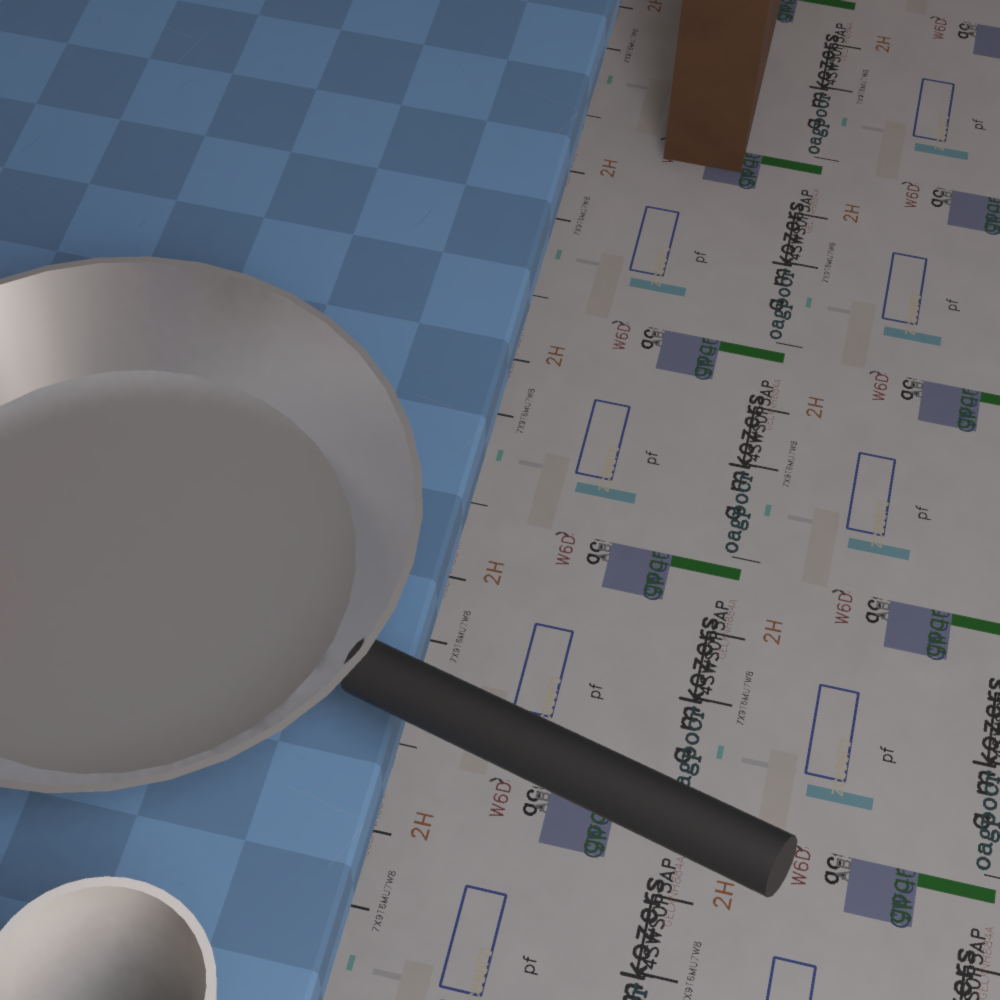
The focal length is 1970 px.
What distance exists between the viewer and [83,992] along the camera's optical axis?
641mm

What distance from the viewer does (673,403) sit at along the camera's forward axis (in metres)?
1.877

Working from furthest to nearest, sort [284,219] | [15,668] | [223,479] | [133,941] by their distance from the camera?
[284,219] → [223,479] → [15,668] → [133,941]

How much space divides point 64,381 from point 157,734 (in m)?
0.172

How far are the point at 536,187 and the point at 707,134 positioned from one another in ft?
3.783

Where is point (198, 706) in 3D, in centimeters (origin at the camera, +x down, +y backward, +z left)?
(7.7, -73.8, 11.3)

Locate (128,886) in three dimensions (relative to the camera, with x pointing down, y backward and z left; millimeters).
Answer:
(117, -598, 113)

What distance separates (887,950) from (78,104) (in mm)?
995

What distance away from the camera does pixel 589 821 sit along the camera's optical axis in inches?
64.44

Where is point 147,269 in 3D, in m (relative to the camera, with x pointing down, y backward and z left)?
(-0.094, -0.806, 0.144)

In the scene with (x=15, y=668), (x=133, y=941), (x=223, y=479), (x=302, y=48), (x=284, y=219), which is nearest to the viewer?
(x=133, y=941)

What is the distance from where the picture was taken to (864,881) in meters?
1.611

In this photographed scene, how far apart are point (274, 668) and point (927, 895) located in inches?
39.14

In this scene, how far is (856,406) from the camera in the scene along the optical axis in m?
1.878

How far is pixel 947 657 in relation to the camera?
1728 mm

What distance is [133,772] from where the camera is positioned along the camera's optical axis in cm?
71.4

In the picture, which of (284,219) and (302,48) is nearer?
(284,219)

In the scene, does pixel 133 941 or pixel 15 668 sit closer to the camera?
pixel 133 941

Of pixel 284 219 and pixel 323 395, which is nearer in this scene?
pixel 323 395

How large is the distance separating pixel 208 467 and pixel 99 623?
0.267 feet

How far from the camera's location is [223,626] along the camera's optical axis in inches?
29.83

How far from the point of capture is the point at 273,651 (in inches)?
29.60

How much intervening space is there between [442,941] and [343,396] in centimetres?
88.1
